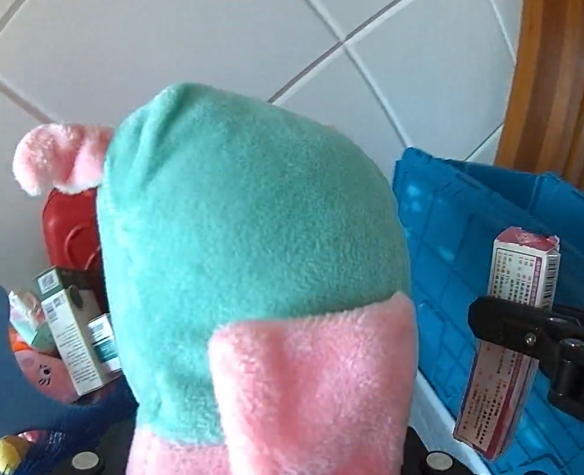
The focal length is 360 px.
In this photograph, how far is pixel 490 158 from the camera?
2.713ft

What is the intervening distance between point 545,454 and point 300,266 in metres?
0.344

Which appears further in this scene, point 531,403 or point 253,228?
point 531,403

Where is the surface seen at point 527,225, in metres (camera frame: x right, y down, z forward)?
(0.214, -0.020, 0.281)

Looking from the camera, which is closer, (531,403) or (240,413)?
(240,413)

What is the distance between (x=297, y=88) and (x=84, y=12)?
359mm

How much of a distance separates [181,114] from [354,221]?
49mm

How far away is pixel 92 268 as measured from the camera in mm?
392

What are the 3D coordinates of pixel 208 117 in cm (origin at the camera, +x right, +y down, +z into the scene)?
(-2.0, -3.0, 8.4)

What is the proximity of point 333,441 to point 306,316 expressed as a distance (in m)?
0.026

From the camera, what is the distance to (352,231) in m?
0.080

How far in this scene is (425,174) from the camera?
1.307 ft

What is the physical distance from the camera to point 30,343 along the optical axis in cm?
29.7

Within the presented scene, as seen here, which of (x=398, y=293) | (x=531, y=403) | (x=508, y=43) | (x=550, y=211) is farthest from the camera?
(x=508, y=43)

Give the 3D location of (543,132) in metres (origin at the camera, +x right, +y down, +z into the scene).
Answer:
(0.612, -0.282, 0.706)

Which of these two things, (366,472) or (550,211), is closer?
(366,472)

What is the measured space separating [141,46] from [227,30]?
0.129 meters

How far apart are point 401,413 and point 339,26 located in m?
0.623

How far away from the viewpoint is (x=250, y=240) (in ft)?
0.244

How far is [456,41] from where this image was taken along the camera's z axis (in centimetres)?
63.1

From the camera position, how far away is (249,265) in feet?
0.241

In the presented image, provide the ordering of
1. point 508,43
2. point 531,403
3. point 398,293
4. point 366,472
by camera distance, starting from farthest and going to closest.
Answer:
point 508,43 → point 531,403 → point 398,293 → point 366,472

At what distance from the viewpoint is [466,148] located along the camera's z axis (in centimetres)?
78.1
